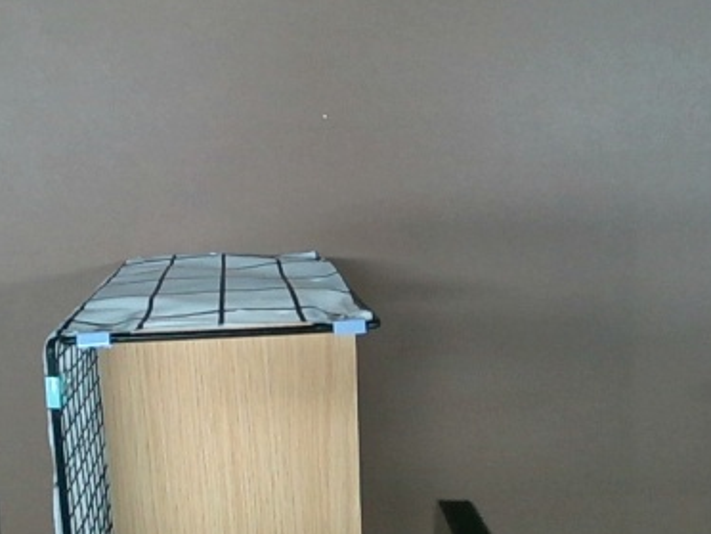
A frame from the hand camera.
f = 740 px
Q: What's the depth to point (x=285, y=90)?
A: 547 mm
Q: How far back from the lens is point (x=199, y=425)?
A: 362 mm
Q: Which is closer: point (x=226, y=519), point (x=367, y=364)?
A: point (x=226, y=519)
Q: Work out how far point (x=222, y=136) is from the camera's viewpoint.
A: 545 mm
